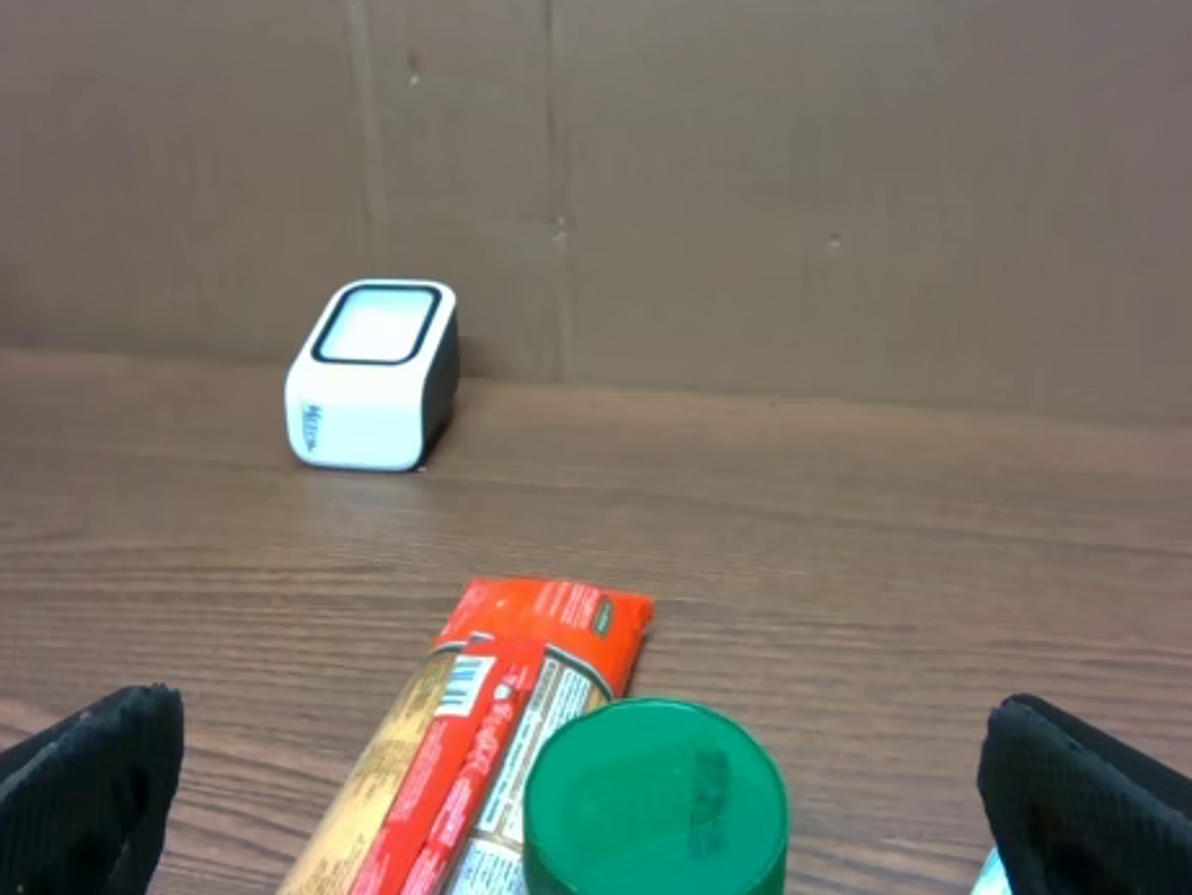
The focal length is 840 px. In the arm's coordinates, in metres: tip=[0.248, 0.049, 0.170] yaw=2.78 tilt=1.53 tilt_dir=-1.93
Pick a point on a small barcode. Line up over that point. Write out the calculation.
Small barcode: pixel (464, 689)
Going straight down, the gripper lands: below the image
Error right in the image ~ -0.047 m
Error up in the image ~ 0.150 m
Image right, in the arm's axes = (cos(yaw), sin(yaw)) = (cos(2.78), sin(2.78)) = (-0.935, 0.354)
Image up, in the arm's axes = (-sin(yaw), cos(yaw)) = (-0.354, -0.935)
Move = error right * image right + error up * image up = -0.047 * (-0.935, 0.354) + 0.150 * (-0.354, -0.935) = (-0.009, -0.157) m
Goal = tip + move = (0.248, 0.049) + (-0.009, -0.157) = (0.239, -0.108) m
Distance to move = sqrt((-0.009)**2 + (-0.157)**2) = 0.157 m
Lined up before the move (within 0.02 m)? 0.157 >= 0.02, so no
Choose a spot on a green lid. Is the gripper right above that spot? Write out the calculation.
Green lid: pixel (652, 800)
Going straight down, the gripper lands: below the image
Error right in the image ~ 0.013 m
Error up in the image ~ 0.069 m
Image right, in the arm's axes = (cos(yaw), sin(yaw)) = (cos(2.78), sin(2.78)) = (-0.935, 0.354)
Image up, in the arm's axes = (-sin(yaw), cos(yaw)) = (-0.354, -0.935)
Move = error right * image right + error up * image up = 0.013 * (-0.935, 0.354) + 0.069 * (-0.354, -0.935) = (-0.037, -0.060) m
Goal = tip + move = (0.248, 0.049) + (-0.037, -0.060) = (0.211, -0.011) m
Distance to move = sqrt((-0.037)**2 + (-0.060)**2) = 0.070 m
Lined up (within 0.02 m)? 0.070 >= 0.02, so no
